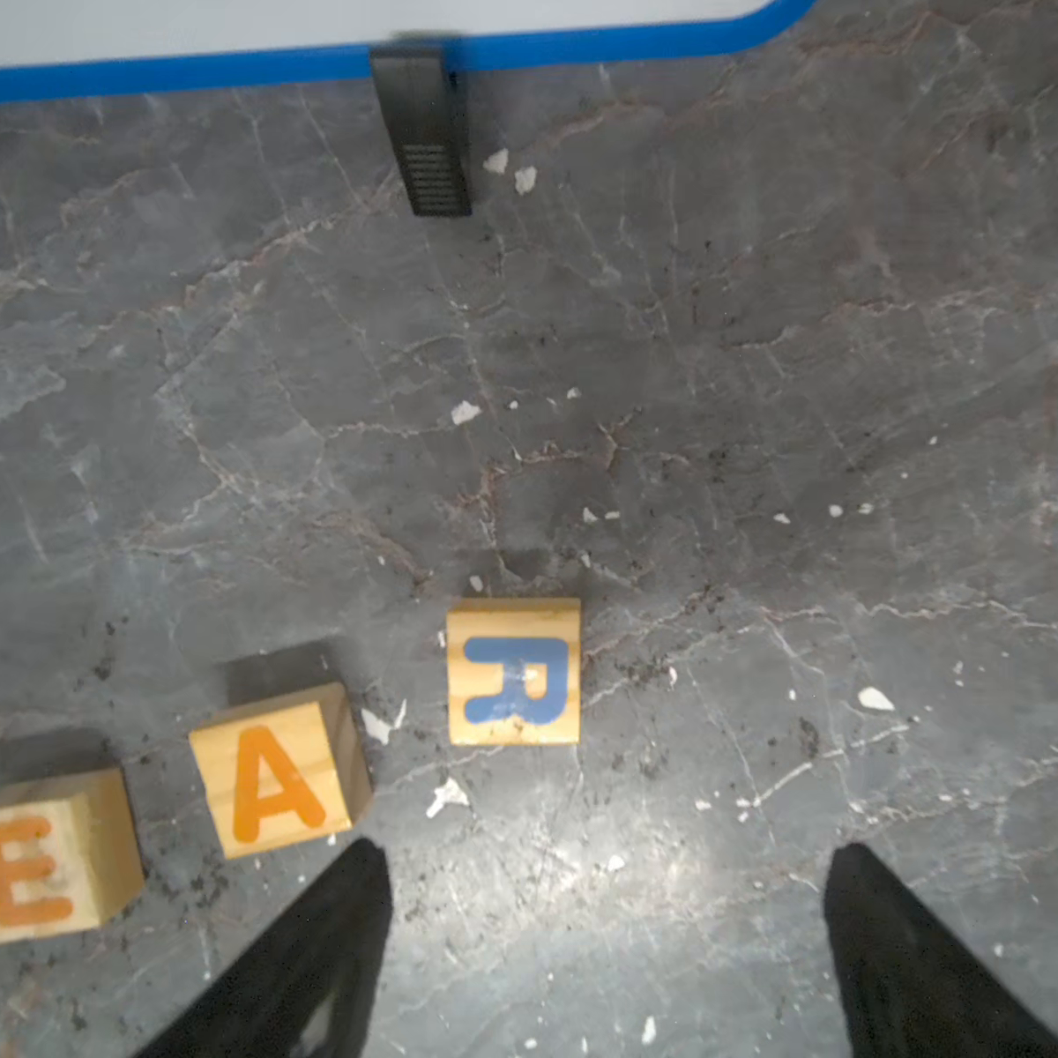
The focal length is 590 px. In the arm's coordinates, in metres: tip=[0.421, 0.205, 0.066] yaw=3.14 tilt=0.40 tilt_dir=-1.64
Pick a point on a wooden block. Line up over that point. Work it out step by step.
Wooden block: at (45, 839)
Spot straight below the gripper: (615, 730)
Gap right in the picture ≈ -0.128 m
Gap up in the picture ≈ -0.018 m
Picture right, in the arm's axes = (cos(yaw), sin(yaw)) = (cos(3.14), sin(3.14)) = (-1.000, 0.002)
Picture up, in the arm's axes = (-sin(yaw), cos(yaw)) = (-0.002, -1.000)
Move = gap right × picture right + gap up × picture up = -0.128 × (-1.000, 0.002) + (-0.018) × (-0.002, -1.000) = (0.128, 0.018) m
Target = tip + move = (0.421, 0.205) + (0.128, 0.018) = (0.549, 0.223) m
Distance to move = √(0.128² + 0.018²) = 0.129 m
Lined up to begin with (within 0.02 m)? 0.129 ≥ 0.02, so no
